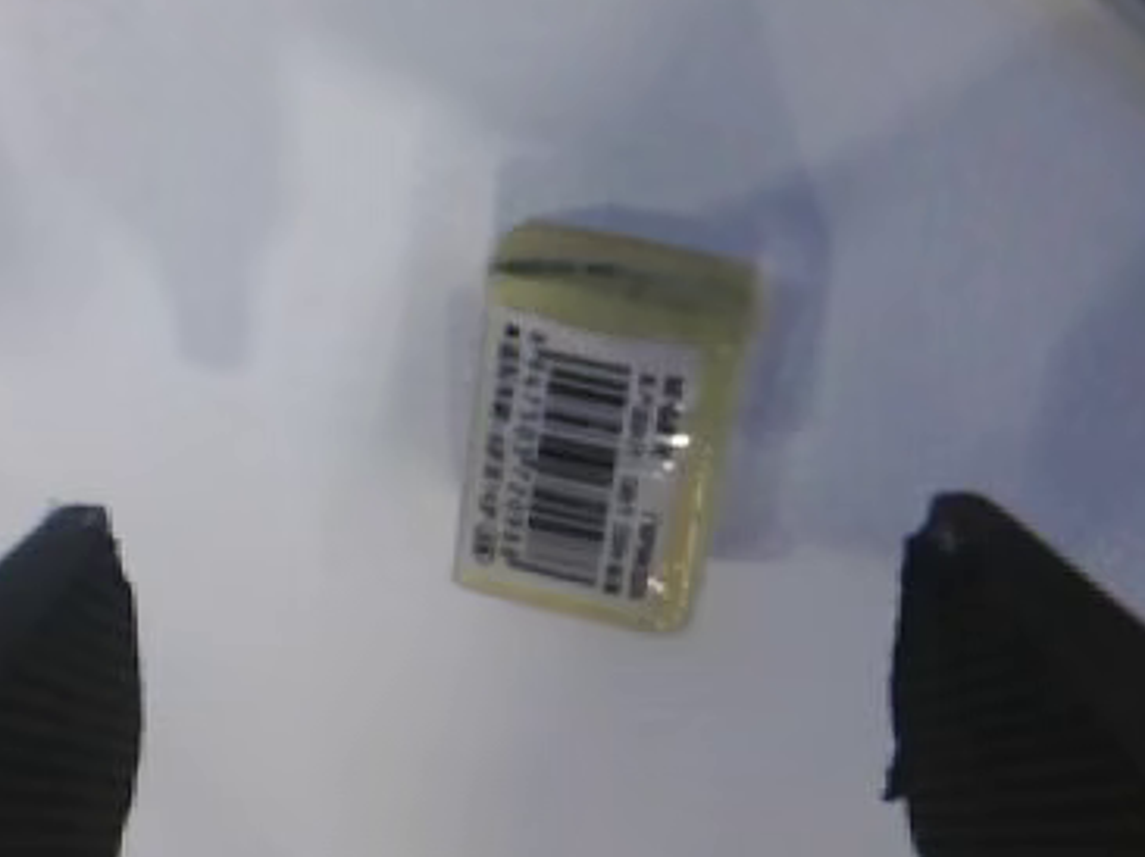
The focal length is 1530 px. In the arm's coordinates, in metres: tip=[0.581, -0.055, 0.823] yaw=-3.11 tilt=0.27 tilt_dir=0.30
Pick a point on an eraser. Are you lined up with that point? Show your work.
Eraser: pixel (605, 426)
Spot straight below the gripper: (538, 456)
Offset right in the picture ~ 0.005 m
Offset up in the picture ~ 0.003 m
Picture right, in the arm's axes = (cos(yaw), sin(yaw)) = (cos(-3.11), sin(-3.11)) = (-1.000, -0.032)
Picture up, in the arm's axes = (-sin(yaw), cos(yaw)) = (0.032, -1.000)
Move = offset right * picture right + offset up * picture up = 0.005 * (-1.000, -0.032) + 0.003 * (0.032, -1.000) = (-0.005, -0.003) m
New position = tip + move = (0.581, -0.055) + (-0.005, -0.003) = (0.576, -0.058) m
Distance to move = sqrt((-0.005)**2 + (-0.003)**2) = 0.006 m
Lined up (within 0.02 m)? 0.006 < 0.02, so yes
